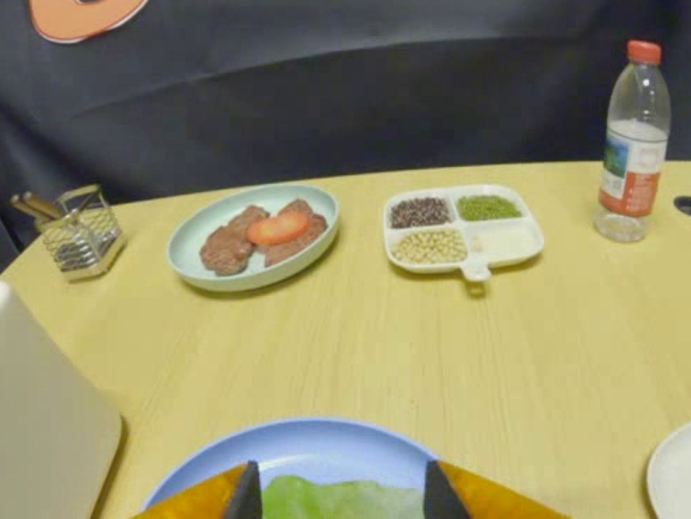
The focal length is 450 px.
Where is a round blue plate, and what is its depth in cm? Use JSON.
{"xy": [314, 448], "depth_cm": 26.5}
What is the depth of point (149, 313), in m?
0.44
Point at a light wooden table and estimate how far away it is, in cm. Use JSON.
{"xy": [568, 362], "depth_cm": 30.3}
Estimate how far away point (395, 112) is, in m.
0.70
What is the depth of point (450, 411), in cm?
28.6
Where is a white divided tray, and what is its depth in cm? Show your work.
Location: (466, 229)
Edges: (383, 239), (540, 229)
Span in the image = √((540 - 383)² + (239 - 229)²) = 157 px
Physical span ≈ 16.7 cm
Distance from the camera = focal length · physical span / span in the image = 450 · 16.7 / 157 = 47.9 cm
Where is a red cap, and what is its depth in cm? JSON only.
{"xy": [644, 54], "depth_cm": 29.9}
